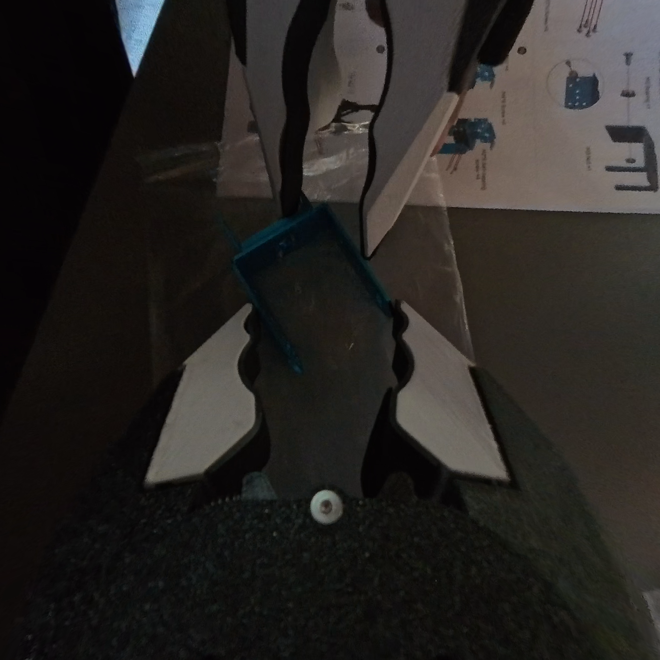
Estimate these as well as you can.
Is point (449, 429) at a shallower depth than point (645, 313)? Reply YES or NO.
YES
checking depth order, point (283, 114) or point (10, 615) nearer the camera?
Point (283, 114)
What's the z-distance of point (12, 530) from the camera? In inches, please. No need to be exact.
6 inches
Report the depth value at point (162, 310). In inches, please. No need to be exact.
6 inches
